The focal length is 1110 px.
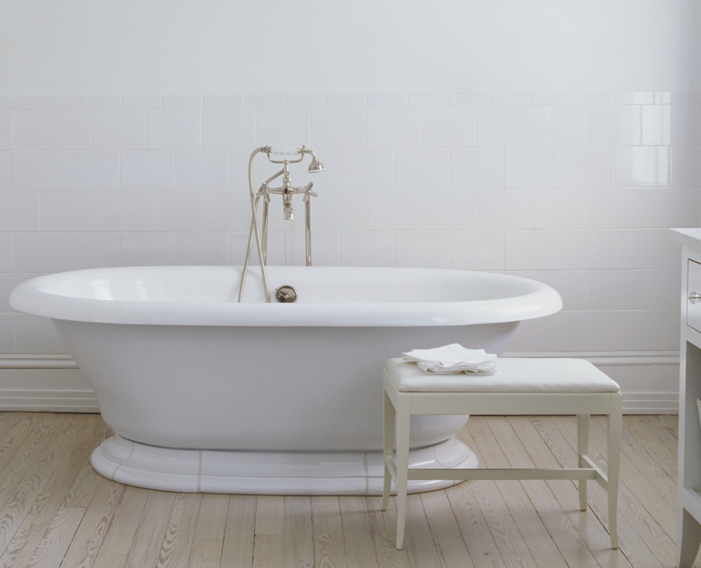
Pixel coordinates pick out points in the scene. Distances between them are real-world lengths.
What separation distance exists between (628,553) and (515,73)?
6.78ft

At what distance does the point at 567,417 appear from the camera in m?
4.60

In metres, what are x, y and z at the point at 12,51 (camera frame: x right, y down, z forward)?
(-1.37, -0.94, 4.34)

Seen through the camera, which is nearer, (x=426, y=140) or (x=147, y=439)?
(x=147, y=439)

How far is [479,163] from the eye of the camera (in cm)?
451

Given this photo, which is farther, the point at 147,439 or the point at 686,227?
the point at 686,227

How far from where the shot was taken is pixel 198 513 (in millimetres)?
3374

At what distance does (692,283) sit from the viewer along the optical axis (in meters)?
2.96

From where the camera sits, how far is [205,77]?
4.40 metres

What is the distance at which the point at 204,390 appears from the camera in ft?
11.5

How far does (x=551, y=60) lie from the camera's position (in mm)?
4485

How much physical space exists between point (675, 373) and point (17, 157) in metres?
2.84

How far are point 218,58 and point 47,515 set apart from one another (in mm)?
1966

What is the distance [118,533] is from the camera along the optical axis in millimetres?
3196

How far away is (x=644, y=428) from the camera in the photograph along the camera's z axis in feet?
14.7

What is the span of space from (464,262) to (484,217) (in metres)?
0.20

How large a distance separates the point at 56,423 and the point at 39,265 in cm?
64

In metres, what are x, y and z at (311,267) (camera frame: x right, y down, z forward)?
(-0.15, -0.07, 4.25)

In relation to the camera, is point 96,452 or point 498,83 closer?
point 96,452

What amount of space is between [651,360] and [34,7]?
2893mm

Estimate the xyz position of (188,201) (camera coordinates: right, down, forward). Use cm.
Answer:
(-66, -33, 445)
